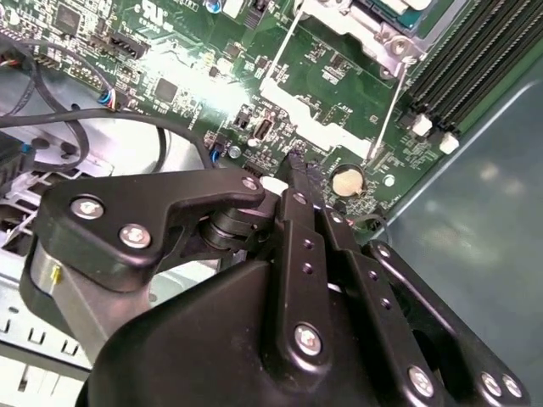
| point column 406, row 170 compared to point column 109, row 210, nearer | Point column 109, row 210. |
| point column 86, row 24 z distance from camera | 175 mm. |
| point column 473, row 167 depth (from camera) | 186 mm. |
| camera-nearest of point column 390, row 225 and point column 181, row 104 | Point column 181, row 104. |
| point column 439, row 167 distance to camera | 207 mm. |
